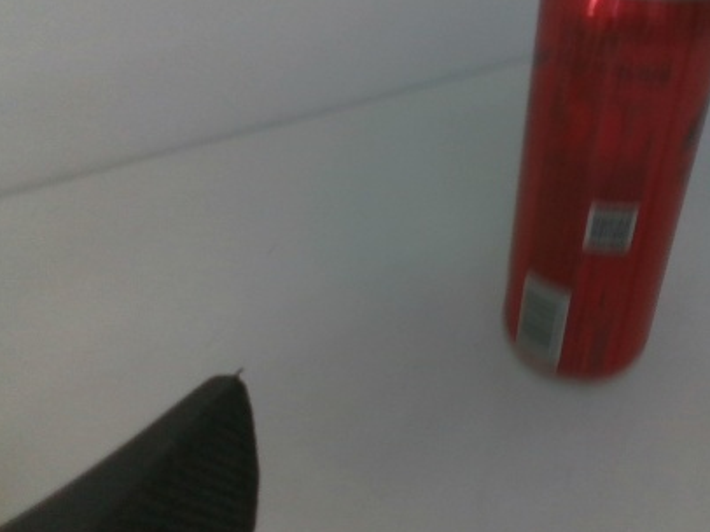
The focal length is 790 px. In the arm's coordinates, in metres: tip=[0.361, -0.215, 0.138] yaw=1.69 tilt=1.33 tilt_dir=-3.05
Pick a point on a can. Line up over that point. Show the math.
Can: pixel (616, 156)
Spot straight below the gripper: below the picture
Gap right in the picture ~ 0.044 m
Gap up in the picture ~ 0.128 m
Picture right, in the arm's axes = (cos(yaw), sin(yaw)) = (cos(1.69), sin(1.69)) = (-0.119, 0.993)
Picture up, in the arm's axes = (-sin(yaw), cos(yaw)) = (-0.993, -0.119)
Move = gap right * picture right + gap up * picture up = 0.044 * (-0.119, 0.993) + 0.128 * (-0.993, -0.119) = (-0.132, 0.028) m
Target = tip + move = (0.361, -0.215) + (-0.132, 0.028) = (0.229, -0.187) m
Length of the move = sqrt((-0.132)**2 + 0.028**2) = 0.135 m
Lined up already (within 0.02 m)? 0.135 >= 0.02, so no
